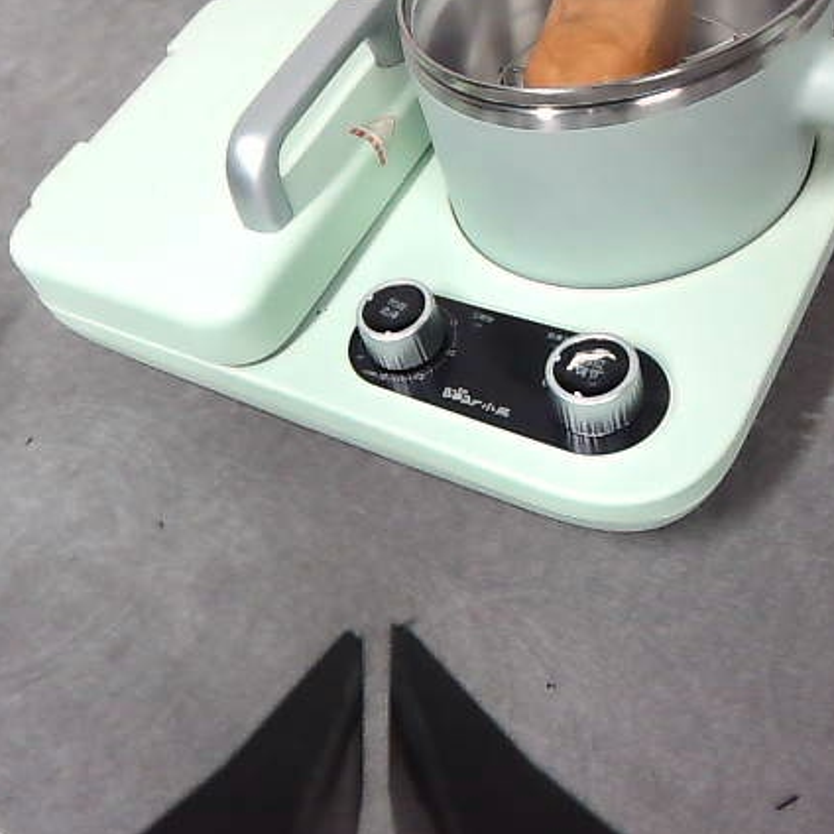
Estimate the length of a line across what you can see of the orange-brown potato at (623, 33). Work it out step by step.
Real span: about 5.3 cm
Edge pixels: (539, 33), (685, 33)
Span in the image = 685 - 539 = 146 px
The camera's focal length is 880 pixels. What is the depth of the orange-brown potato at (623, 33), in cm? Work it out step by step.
Distance from the camera = focal length * real span / span in the image = 880 * 5.3 / 146 = 31.9 cm
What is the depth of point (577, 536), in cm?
36.2
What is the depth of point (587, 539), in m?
0.36
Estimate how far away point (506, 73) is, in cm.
35.6
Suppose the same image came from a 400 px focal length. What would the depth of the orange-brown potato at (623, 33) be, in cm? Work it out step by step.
Distance from the camera = focal length * real span / span in the image = 400 * 5.3 / 146 = 14.5 cm
